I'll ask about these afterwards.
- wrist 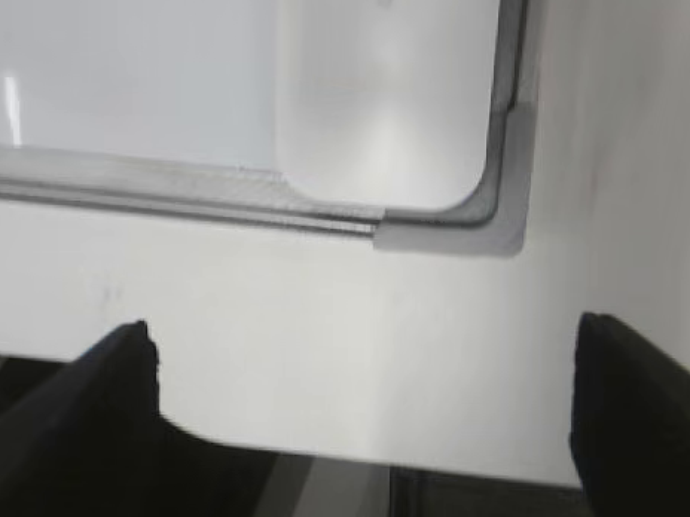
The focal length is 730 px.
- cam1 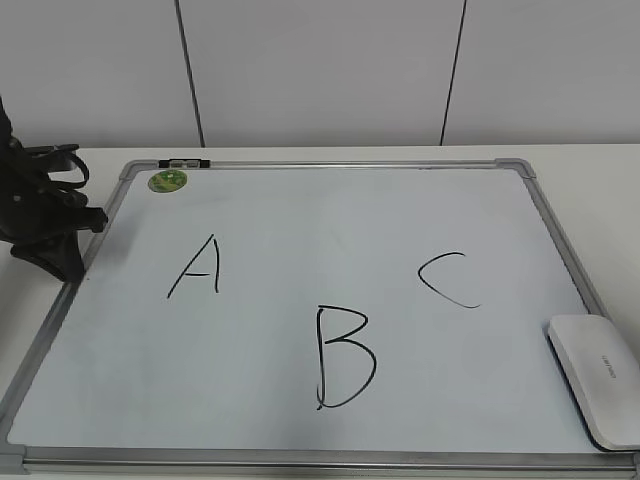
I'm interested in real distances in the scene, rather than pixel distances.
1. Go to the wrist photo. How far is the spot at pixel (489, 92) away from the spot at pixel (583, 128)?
About 1.6 inches.
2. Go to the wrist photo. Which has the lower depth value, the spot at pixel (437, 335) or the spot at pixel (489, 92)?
The spot at pixel (489, 92).
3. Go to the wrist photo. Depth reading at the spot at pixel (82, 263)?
About 10.7 inches.
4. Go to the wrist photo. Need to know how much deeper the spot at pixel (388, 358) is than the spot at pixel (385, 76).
About 1.6 inches.
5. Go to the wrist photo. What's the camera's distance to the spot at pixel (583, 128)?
About 9.1 inches.
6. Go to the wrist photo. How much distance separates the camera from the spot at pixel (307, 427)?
About 10.8 inches.
